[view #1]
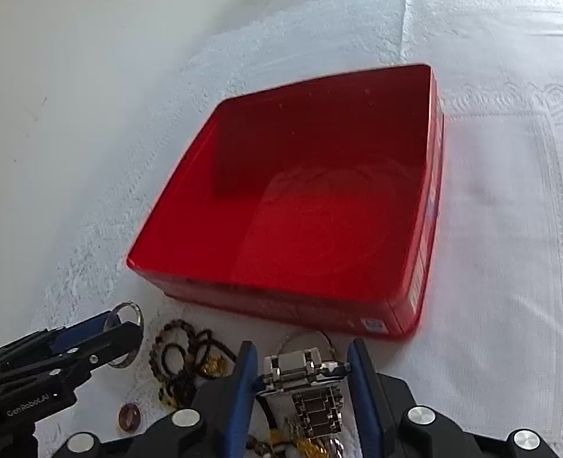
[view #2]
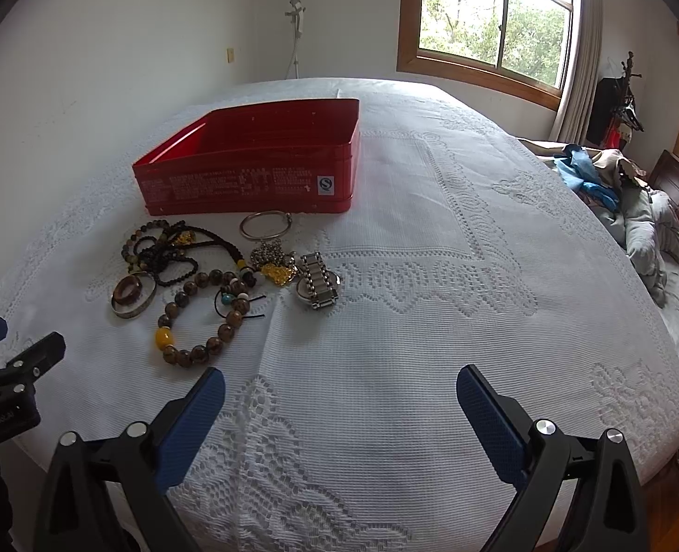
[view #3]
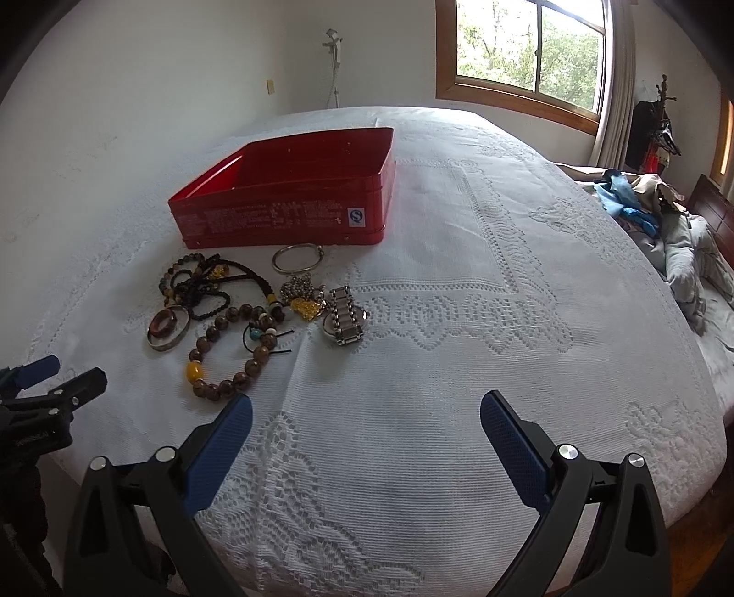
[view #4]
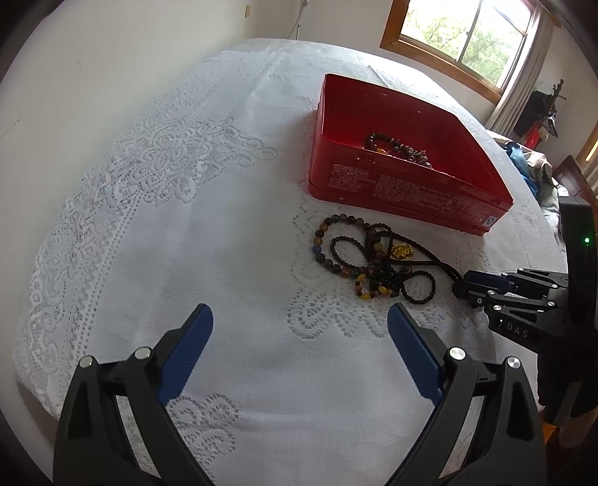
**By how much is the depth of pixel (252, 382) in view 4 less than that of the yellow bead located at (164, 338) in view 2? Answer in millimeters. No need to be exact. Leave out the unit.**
24

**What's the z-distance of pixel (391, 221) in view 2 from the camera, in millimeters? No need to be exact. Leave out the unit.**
260

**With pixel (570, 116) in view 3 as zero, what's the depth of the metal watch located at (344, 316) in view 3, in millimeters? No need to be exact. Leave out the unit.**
-1210

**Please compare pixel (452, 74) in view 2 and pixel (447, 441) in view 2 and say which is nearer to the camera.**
pixel (447, 441) in view 2

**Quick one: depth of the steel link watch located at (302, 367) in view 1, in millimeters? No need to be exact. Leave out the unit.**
111

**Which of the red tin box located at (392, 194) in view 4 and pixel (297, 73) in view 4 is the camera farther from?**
pixel (297, 73) in view 4

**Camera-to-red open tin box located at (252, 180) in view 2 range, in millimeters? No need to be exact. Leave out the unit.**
250

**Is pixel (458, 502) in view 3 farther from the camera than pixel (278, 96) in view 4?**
no

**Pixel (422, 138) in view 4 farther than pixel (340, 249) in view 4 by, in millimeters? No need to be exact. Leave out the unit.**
142

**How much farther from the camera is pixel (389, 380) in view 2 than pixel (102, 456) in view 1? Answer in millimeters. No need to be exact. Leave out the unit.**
89

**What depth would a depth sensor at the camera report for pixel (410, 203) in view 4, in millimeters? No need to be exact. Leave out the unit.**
214

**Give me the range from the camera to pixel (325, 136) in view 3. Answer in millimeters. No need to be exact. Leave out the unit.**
380

